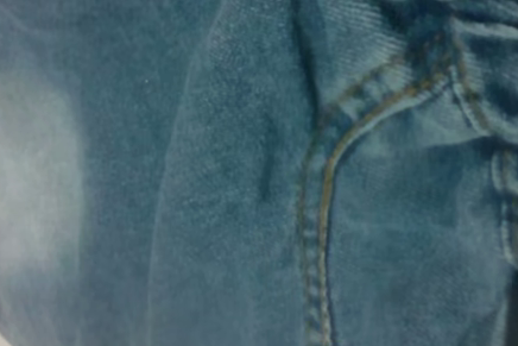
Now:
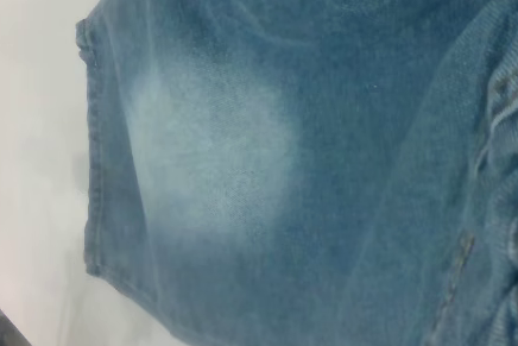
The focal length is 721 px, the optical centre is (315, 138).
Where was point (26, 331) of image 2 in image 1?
out of view
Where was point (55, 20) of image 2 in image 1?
out of view
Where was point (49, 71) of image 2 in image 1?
out of view
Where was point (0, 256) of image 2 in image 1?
out of view
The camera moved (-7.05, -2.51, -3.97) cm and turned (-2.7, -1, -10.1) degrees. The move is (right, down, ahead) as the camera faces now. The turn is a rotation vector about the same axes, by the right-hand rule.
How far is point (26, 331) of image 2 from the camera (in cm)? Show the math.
In image 1: out of view, so can't triangulate
Depth ≈ 67.7 cm
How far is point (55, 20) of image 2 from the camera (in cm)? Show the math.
In image 1: out of view, so can't triangulate
Depth ≈ 58.0 cm
